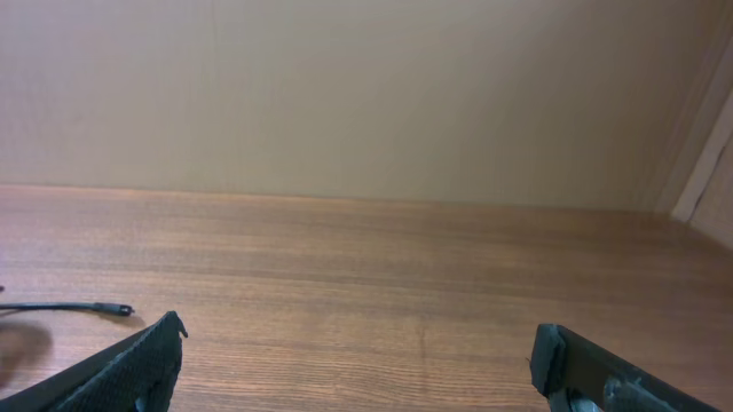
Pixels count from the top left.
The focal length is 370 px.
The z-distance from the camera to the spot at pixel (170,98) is 56.4 cm.
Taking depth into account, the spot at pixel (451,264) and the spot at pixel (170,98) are 48.1 cm apart.
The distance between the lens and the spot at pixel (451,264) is 46.2 cm.
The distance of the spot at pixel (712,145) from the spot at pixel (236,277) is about 73.0 cm.
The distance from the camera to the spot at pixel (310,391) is 29.2 cm.
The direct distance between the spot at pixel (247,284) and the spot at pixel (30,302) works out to 20.9 cm.
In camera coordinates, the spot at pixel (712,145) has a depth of 57.7 cm.
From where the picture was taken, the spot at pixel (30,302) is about 36.7 cm away.
